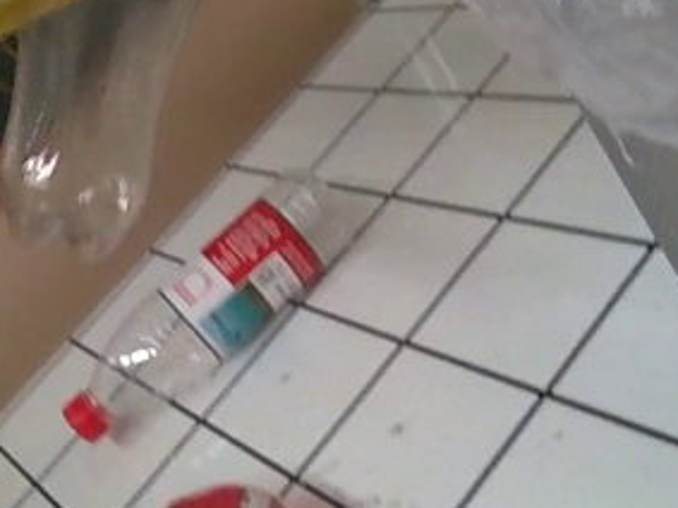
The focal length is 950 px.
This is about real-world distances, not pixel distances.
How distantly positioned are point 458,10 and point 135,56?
1.611 ft

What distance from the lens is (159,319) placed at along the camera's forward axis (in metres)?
0.590

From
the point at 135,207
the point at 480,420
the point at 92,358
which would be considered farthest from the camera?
the point at 92,358

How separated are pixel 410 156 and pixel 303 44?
0.306 m

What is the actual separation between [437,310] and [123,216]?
0.740 feet

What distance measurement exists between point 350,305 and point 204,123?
34.9cm

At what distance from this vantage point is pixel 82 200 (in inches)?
14.69

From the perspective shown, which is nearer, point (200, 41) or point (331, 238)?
point (331, 238)

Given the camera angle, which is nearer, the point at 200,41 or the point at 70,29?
the point at 70,29

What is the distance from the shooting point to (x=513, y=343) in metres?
0.506

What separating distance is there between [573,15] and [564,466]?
0.294 metres

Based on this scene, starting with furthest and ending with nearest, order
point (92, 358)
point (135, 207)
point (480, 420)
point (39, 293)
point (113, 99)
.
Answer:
point (39, 293)
point (92, 358)
point (480, 420)
point (135, 207)
point (113, 99)

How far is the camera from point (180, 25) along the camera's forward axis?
13.74 inches

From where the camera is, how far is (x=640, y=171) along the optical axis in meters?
0.268

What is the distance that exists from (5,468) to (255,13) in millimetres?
479

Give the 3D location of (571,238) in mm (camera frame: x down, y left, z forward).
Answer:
(-8, -125, 540)

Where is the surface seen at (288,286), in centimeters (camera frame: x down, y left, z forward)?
(2.1, 3.3, 60.0)

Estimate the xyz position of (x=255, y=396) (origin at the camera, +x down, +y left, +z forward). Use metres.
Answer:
(0.088, 0.053, 0.581)

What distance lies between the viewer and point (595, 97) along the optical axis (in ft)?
0.696

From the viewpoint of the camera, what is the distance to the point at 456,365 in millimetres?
516

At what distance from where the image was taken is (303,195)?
0.682 metres

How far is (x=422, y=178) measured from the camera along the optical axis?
653 mm
